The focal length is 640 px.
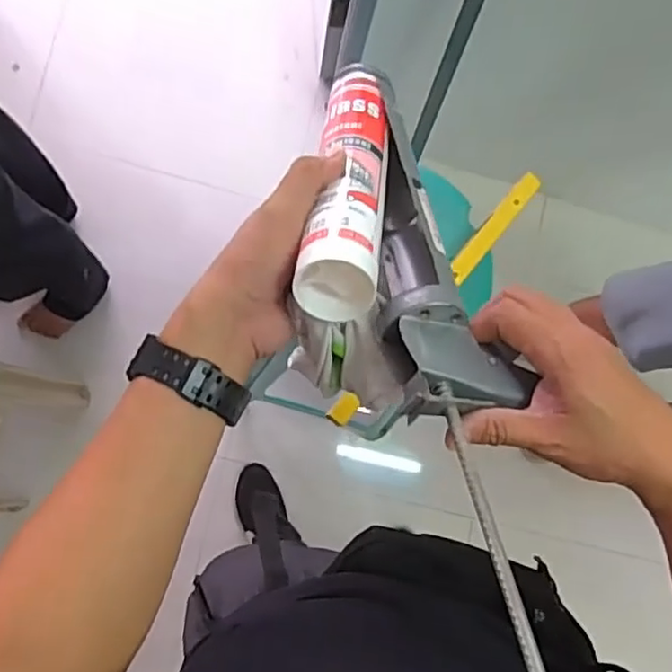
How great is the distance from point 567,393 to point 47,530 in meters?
0.29

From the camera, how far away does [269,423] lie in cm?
139.7

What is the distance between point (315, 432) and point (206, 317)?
1041mm

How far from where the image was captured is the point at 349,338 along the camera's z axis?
0.41 m

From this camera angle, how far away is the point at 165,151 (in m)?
1.84

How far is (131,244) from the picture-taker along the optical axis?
1.88m

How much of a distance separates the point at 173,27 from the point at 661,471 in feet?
5.74

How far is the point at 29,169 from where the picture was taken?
1.20 meters

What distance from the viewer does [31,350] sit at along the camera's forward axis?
136.6cm

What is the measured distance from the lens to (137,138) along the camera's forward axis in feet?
5.88

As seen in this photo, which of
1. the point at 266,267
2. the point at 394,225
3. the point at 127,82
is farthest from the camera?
the point at 127,82

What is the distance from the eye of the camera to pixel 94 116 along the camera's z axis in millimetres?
1717

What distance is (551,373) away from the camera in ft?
1.18

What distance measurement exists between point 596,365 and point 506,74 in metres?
1.00

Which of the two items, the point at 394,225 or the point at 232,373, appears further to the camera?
the point at 394,225

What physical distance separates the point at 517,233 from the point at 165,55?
1.00 metres

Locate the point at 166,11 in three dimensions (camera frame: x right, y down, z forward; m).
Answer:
(-0.438, -0.826, 1.775)

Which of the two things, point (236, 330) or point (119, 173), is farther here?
point (119, 173)

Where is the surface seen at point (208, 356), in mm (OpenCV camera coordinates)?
(-75, 13, 381)

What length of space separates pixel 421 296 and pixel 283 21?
1709 millimetres

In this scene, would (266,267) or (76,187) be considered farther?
(76,187)

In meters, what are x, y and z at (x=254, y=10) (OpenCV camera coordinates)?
(-0.220, -0.867, 1.860)

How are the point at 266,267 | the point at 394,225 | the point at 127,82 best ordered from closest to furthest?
the point at 266,267
the point at 394,225
the point at 127,82
